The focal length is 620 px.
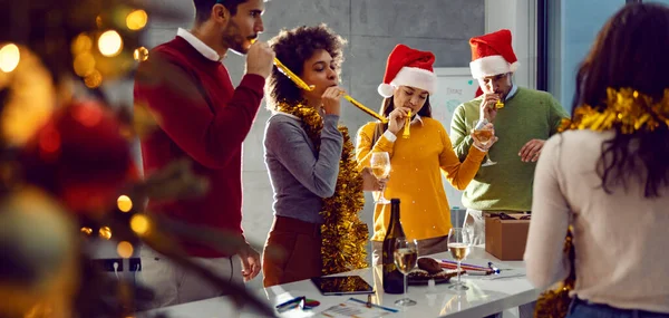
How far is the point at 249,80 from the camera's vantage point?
1.72 metres

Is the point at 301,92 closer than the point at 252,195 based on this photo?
Yes

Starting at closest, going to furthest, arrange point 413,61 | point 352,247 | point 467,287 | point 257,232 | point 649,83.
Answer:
1. point 649,83
2. point 467,287
3. point 352,247
4. point 413,61
5. point 257,232

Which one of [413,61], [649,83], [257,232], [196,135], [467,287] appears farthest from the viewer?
[257,232]

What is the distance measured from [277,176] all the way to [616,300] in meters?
1.28

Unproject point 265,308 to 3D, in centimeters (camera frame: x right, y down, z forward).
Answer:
(-3, 7, 29)

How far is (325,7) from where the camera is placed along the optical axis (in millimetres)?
4684

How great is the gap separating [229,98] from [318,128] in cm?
53

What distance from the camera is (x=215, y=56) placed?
1776 millimetres

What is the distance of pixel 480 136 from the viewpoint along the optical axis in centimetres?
272

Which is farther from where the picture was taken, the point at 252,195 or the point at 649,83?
the point at 252,195

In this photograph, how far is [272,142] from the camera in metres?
2.21

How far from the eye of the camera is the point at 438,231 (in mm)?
2816

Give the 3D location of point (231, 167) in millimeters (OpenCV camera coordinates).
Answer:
(-297, 26, 1782)

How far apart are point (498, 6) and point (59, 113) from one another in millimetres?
4888

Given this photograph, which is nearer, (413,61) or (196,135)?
(196,135)

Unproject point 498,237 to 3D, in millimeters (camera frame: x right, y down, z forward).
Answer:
(610, 290, 2295)

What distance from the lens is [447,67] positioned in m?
4.91

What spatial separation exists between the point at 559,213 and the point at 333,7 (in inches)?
145

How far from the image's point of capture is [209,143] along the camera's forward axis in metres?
1.60

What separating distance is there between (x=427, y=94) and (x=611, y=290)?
6.14 ft

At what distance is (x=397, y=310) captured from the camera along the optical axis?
1.65 meters

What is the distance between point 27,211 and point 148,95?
106mm
